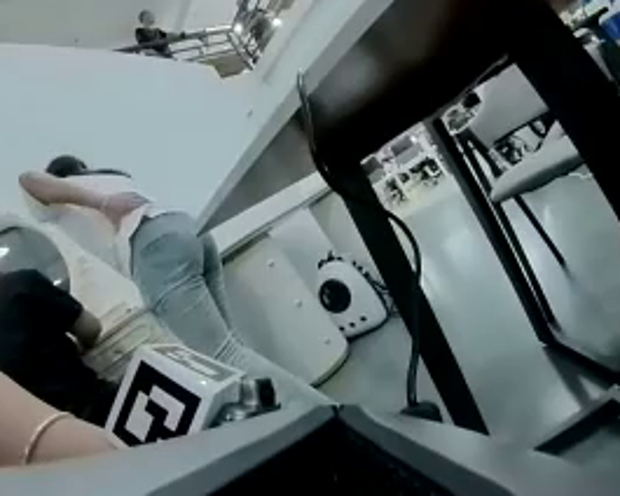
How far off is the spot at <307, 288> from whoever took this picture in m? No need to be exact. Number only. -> 1.7
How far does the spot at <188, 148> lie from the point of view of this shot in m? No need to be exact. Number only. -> 2.2
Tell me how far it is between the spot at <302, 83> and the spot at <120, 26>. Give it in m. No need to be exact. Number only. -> 7.3
